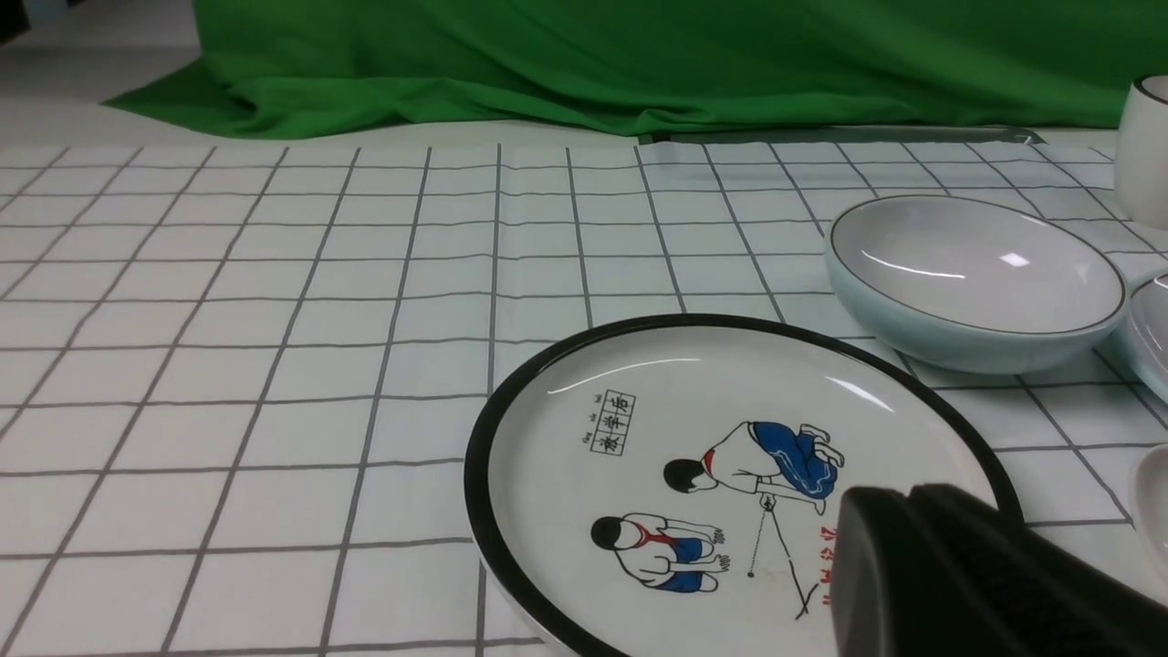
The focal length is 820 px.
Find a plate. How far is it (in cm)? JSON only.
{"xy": [675, 439], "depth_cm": 32.2}
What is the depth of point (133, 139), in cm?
55.6
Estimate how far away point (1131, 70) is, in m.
0.616
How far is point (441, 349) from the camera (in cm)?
37.5
